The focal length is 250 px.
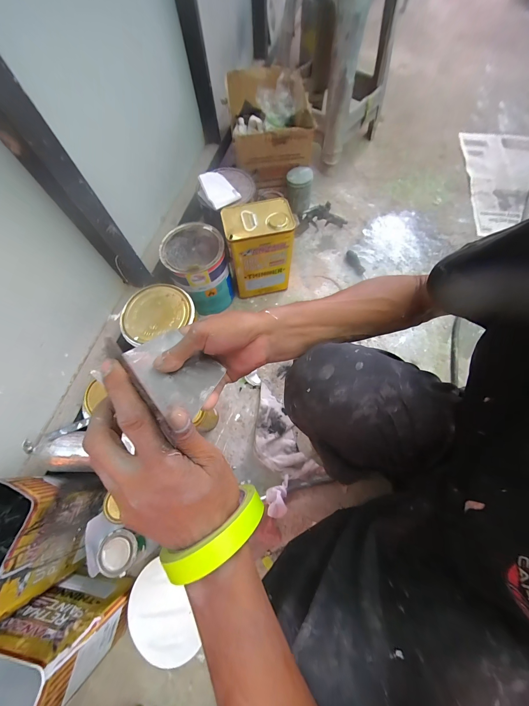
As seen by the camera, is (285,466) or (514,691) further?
(285,466)

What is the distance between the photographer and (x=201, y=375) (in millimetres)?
277

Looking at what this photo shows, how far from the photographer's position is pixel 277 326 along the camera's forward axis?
28.2 centimetres

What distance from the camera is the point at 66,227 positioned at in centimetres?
54.7

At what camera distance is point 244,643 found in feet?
0.582

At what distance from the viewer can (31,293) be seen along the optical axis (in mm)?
587

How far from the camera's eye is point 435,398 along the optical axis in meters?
0.286

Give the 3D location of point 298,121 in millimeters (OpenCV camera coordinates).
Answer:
(105, -722, 786)

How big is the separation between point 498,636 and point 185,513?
364 millimetres

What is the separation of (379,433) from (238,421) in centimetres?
46.9

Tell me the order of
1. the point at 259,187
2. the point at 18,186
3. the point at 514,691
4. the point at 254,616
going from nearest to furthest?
the point at 254,616
the point at 514,691
the point at 18,186
the point at 259,187

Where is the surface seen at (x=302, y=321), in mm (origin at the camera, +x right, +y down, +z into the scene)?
(44, -37, 297)

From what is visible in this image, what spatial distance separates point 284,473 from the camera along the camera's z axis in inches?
23.72

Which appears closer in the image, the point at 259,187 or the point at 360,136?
the point at 259,187

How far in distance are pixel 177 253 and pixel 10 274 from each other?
38.1 cm

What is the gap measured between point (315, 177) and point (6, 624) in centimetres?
132.9

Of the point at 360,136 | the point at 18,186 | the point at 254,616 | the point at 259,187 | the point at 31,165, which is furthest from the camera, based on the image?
the point at 360,136

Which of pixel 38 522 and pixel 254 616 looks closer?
pixel 254 616

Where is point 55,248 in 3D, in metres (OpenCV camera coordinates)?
(-0.469, -0.233, 0.564)

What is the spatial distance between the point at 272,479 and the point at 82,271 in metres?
0.690

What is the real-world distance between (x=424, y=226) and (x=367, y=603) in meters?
1.058

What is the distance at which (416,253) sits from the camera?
84.8 centimetres

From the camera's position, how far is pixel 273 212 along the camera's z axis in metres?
0.604
